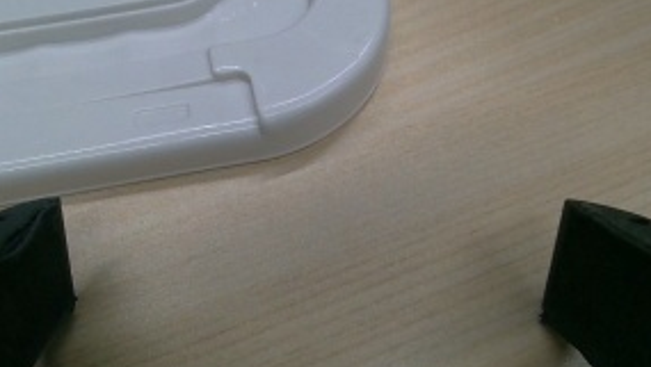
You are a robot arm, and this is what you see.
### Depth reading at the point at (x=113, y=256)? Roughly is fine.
99 millimeters

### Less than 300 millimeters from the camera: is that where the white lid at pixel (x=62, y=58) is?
Yes

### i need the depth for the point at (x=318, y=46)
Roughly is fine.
113 millimeters

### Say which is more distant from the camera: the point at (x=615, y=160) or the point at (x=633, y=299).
The point at (x=615, y=160)

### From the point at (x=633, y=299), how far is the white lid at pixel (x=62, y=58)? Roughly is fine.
121 millimeters

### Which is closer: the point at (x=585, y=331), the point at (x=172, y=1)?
The point at (x=585, y=331)

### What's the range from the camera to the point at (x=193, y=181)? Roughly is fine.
109 millimeters

